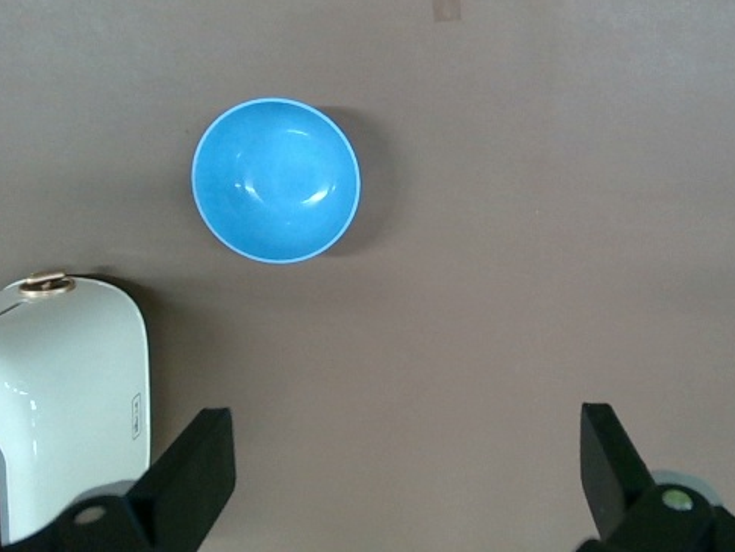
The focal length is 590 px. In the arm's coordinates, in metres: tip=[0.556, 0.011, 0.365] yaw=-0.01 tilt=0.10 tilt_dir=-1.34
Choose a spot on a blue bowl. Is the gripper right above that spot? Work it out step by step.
Blue bowl: at (278, 181)
Going straight down, the gripper lands at: (426, 188)
Offset right in the picture: about -0.130 m
Offset up in the picture: about 0.011 m
Picture right, in the arm's axes = (cos(yaw), sin(yaw)) = (cos(-0.01), sin(-0.01)) = (1.000, -0.010)
Picture up, in the arm's axes = (-sin(yaw), cos(yaw)) = (0.010, 1.000)
Move = offset right * picture right + offset up * picture up = -0.130 * (1.000, -0.010) + 0.011 * (0.010, 1.000) = (-0.130, 0.012) m
New position = tip + move = (0.556, 0.011) + (-0.130, 0.012) = (0.426, 0.023) m
Distance to move = sqrt((-0.130)^2 + 0.012^2) = 0.131 m
Lined up (within 0.02 m)? 0.131 >= 0.02, so no
